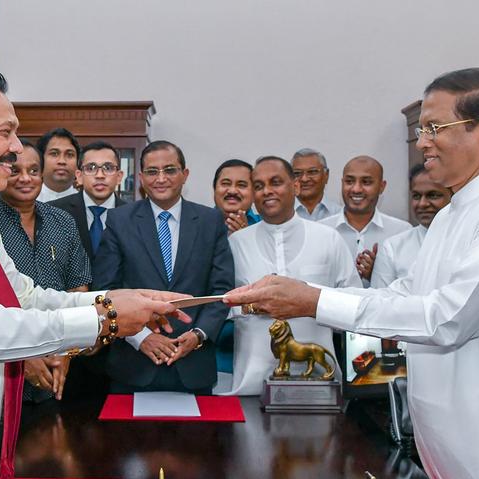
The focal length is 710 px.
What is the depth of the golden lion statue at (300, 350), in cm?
281.4
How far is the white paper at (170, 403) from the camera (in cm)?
269.7
